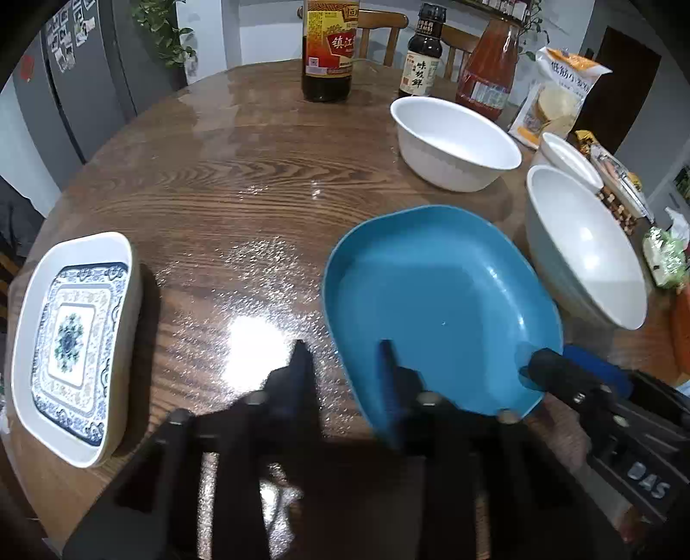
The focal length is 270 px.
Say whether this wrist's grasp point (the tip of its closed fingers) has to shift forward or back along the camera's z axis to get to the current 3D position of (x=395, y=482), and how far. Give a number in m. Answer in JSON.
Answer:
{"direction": "back", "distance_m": 0.031}

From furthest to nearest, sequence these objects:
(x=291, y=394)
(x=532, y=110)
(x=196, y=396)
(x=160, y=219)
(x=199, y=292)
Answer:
(x=532, y=110), (x=160, y=219), (x=199, y=292), (x=196, y=396), (x=291, y=394)

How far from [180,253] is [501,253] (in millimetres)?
212

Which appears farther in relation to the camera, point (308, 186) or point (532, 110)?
point (532, 110)

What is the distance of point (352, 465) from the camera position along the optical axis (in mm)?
103

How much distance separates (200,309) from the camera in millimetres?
135

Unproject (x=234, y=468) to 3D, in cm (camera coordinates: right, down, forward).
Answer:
(-2.8, 4.7, 5.0)

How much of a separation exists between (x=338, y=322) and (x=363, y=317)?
1.4 cm

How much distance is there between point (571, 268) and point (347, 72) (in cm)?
30.5

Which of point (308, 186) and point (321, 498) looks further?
point (308, 186)

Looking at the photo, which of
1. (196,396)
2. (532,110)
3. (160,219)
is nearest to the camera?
(196,396)

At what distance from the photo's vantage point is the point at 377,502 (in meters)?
0.093

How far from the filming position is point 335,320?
0.415ft

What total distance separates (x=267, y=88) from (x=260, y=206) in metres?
0.269

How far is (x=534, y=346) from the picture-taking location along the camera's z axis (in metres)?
0.126

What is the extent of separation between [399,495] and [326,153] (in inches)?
9.86

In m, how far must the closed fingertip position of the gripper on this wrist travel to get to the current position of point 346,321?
0.015

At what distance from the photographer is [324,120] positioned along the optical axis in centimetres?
24.8

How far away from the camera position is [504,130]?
0.309m

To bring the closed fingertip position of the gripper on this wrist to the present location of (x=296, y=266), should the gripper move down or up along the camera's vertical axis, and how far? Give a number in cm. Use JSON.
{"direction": "up", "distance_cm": 4.4}

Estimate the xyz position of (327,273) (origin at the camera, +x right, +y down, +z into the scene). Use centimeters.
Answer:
(-0.9, -0.4, 12.0)

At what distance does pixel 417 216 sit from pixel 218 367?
140mm

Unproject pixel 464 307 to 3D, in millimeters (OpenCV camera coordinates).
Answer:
(69, 15, 144)

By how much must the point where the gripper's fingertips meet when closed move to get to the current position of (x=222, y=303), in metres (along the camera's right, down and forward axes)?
(-0.070, -0.023, 0.008)

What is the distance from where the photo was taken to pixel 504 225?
192 millimetres

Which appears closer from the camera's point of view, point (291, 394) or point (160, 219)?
point (291, 394)

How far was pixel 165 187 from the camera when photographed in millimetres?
184
